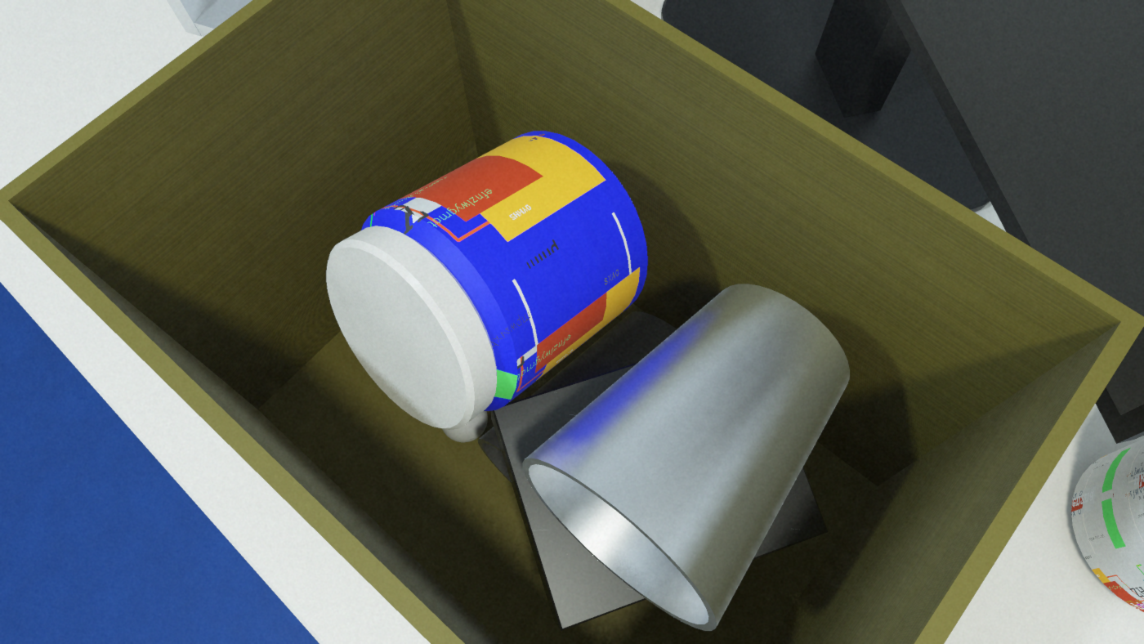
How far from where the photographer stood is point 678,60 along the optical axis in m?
0.288

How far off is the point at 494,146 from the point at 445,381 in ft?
0.669

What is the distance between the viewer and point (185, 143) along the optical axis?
11.89 inches

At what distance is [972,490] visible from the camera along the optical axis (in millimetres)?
254

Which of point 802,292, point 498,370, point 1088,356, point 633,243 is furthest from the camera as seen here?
point 802,292

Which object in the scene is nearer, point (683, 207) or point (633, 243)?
point (633, 243)

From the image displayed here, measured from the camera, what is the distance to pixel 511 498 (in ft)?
1.428

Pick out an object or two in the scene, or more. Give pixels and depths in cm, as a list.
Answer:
- jar [488, 277]: 27.6 cm

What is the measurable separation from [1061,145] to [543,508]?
25.2 cm

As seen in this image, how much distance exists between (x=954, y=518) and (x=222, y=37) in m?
0.293

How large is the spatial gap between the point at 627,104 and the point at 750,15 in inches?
11.10

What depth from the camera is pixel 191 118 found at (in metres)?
0.298

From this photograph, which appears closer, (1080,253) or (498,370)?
(498,370)

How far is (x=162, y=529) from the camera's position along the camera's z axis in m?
1.363

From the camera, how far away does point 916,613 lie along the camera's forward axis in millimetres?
218

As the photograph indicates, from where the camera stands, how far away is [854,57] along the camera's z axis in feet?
1.625

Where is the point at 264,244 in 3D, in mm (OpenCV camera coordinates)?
(-142, -36, 374)

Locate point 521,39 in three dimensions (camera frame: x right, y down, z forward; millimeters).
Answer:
(-22, -122, 350)
